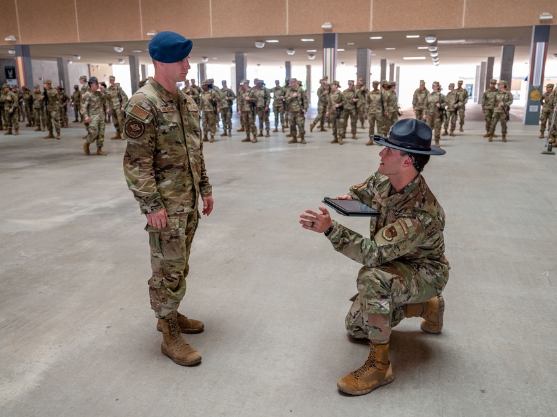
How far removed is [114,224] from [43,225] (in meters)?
0.78

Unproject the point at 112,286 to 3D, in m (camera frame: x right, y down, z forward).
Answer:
(-1.26, 0.59, 3.62)

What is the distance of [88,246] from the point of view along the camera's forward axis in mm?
4537

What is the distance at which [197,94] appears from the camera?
14.1 meters

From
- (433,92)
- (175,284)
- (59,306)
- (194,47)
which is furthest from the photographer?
(194,47)

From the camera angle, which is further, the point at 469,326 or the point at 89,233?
the point at 89,233

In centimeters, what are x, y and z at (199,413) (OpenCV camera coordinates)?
(-36, 94, 216)

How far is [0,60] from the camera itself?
95.6 feet

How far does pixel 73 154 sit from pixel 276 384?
1010cm

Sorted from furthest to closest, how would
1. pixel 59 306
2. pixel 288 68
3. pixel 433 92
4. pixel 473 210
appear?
pixel 288 68
pixel 433 92
pixel 473 210
pixel 59 306

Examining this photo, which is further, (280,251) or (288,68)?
(288,68)

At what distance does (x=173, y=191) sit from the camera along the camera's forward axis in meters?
2.50

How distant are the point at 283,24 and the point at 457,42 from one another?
8.33 m

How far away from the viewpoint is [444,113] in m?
12.6

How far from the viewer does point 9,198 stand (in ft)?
21.5

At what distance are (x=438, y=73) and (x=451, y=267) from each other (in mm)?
49447

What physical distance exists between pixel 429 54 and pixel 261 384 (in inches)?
1072

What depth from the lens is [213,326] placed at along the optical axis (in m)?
2.99

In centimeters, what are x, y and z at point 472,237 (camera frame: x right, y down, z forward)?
(195, 29, 462)

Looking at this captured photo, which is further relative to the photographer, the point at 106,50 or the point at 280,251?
the point at 106,50

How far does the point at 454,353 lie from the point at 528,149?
33.2 ft

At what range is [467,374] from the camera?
7.93 feet

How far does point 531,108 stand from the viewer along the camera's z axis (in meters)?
16.7
